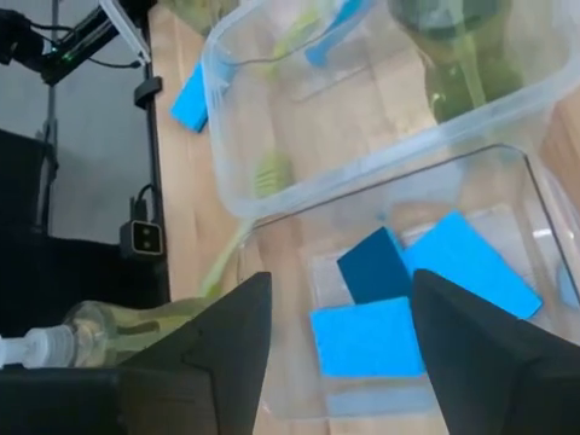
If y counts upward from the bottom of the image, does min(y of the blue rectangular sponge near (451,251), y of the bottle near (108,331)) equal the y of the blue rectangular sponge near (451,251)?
No
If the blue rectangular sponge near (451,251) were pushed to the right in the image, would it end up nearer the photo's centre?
No
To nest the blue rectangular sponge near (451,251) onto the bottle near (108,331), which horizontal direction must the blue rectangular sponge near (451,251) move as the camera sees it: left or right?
Left
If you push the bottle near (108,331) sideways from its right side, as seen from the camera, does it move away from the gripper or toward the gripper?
Away from the gripper
